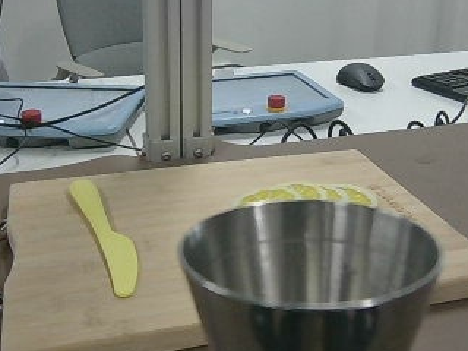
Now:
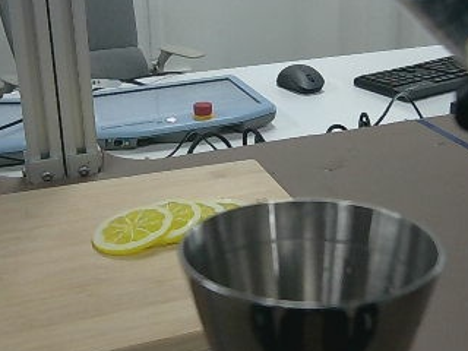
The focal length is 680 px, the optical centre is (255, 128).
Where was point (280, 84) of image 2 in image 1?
[340, 81]
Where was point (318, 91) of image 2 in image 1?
[377, 89]
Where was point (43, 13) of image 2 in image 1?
[175, 5]
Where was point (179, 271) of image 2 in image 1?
hidden
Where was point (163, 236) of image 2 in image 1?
hidden
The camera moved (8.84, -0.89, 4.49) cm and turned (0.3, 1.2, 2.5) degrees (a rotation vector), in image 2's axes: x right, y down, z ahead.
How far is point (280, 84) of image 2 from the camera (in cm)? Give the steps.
In image 1: (340, 81)
Lens distortion: small
Corrected for the turn = (340, 81) rotated by (-0.3, -1.2, -2.5) degrees = (324, 81)
Shift in x = 324 - 280 = 44 px
Pixels from centre = 324 - 255 = 69 px
Depth = (focal length * move right - pixels from centre * move ahead) / shift = (680 * 8.84 - 69 * 4.49) / 44 = (6011.2 - 309.81) / 44 = 5701.39 / 44 = 129.6 cm
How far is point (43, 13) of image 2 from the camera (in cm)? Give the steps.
In image 1: (175, 5)
Lens distortion: small
Corrected for the turn = (175, 5) rotated by (-0.3, -1.2, -2.5) degrees = (155, 12)
Shift in x = 155 - 43 = 112 px
Pixels from centre = 155 - 255 = -100 px
Depth = (focal length * move right - pixels from centre * move ahead) / shift = (680 * 8.84 - (-100) * 4.49) / 112 = (6011.2 - (-449)) / 112 = 6460.2 / 112 = 57.7 cm
